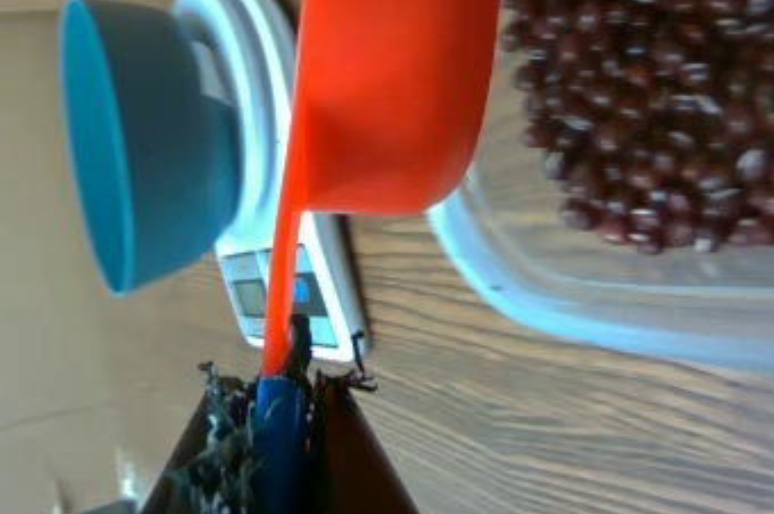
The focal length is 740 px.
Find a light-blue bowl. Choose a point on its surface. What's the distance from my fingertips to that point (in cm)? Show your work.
Where the fingertips would meet: at (302, 420), depth ≈ 9.5 cm
Light-blue bowl: at (151, 130), depth ≈ 34.4 cm
Ahead = object depth − fingertip depth = 34.4 − 9.5 = 24.9 cm
Right of the fingertips ≈ -7.1 cm
Down from the fingertips ≈ -4.3 cm
Straight-line distance = √(ahead² + right² + down²) = √(24.9² + (-7.1)² + (-4.3)²) = 26.2 cm
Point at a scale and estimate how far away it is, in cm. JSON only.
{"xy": [226, 7], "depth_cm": 38.6}
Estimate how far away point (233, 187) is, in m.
0.383
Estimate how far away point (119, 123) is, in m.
0.334
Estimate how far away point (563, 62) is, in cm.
16.9
